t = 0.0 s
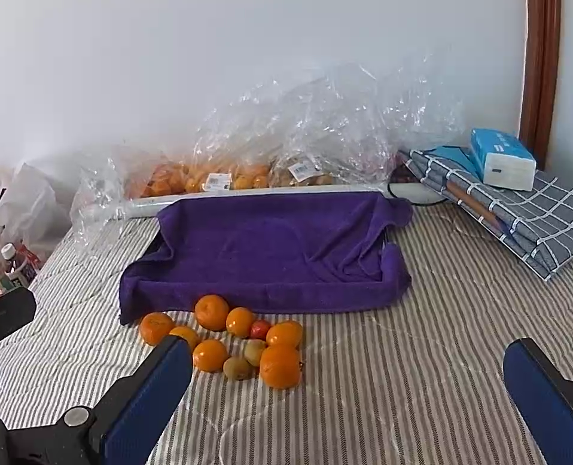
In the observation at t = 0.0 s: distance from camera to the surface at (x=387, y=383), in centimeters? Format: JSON {"estimate_cm": 31.5}
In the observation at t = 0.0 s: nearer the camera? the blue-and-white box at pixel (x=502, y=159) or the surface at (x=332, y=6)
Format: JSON {"estimate": "blue-and-white box at pixel (x=502, y=159)"}
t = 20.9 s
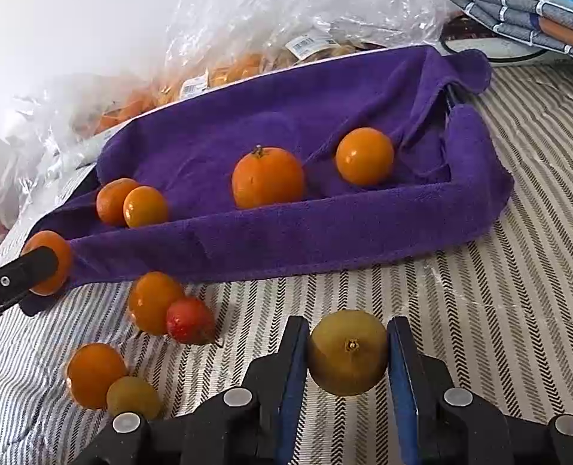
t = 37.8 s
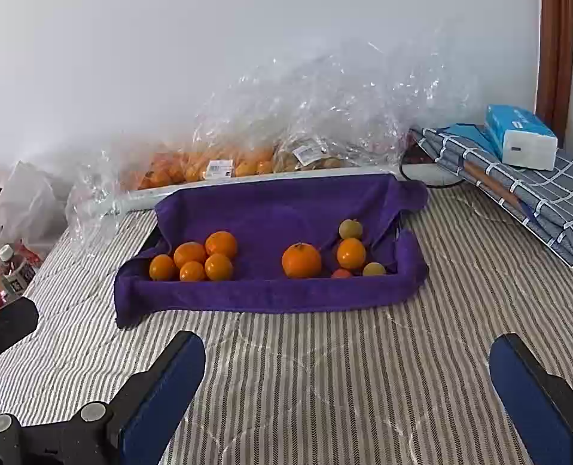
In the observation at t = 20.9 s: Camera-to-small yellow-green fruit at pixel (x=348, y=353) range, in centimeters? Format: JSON {"estimate_cm": 10.2}
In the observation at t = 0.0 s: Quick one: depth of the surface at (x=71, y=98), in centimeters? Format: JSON {"estimate_cm": 68.2}
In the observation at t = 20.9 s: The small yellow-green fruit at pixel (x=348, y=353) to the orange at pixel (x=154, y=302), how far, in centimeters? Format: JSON {"estimate_cm": 11.3}
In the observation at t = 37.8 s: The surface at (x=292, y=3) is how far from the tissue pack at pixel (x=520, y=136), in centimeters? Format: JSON {"estimate_cm": 42.8}
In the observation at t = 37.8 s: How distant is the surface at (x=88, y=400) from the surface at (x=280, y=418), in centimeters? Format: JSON {"estimate_cm": 21.1}
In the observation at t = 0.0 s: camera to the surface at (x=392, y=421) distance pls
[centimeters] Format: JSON {"estimate_cm": 28.2}
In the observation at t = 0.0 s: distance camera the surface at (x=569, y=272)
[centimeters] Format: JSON {"estimate_cm": 37.9}
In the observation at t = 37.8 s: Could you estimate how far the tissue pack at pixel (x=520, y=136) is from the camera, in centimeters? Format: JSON {"estimate_cm": 43.2}
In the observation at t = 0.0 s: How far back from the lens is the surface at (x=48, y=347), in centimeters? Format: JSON {"estimate_cm": 40.5}
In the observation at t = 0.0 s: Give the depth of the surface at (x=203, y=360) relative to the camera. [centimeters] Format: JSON {"estimate_cm": 34.6}
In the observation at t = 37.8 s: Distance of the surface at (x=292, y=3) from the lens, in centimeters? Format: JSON {"estimate_cm": 54.5}
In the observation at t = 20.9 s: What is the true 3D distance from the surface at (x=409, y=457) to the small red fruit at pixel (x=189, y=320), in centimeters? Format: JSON {"estimate_cm": 12.4}
